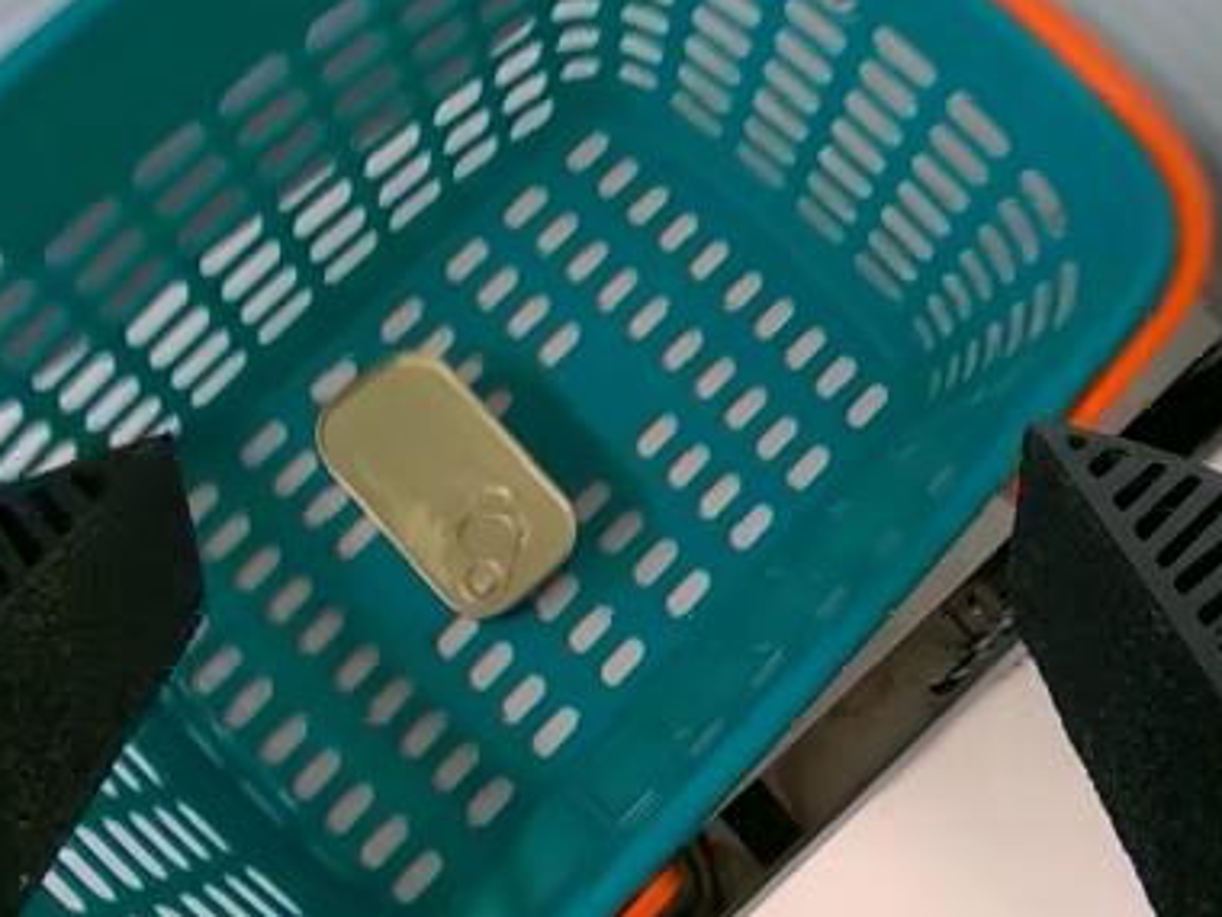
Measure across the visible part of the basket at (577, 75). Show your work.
Physical span ≈ 25.6 cm
Edge pixels: (34, 44), (755, 765)
Span in the image = √((755 - 34)² + (765 - 44)²) = 1020 px
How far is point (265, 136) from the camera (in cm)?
40.3
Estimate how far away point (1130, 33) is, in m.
0.535
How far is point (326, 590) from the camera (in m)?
0.474
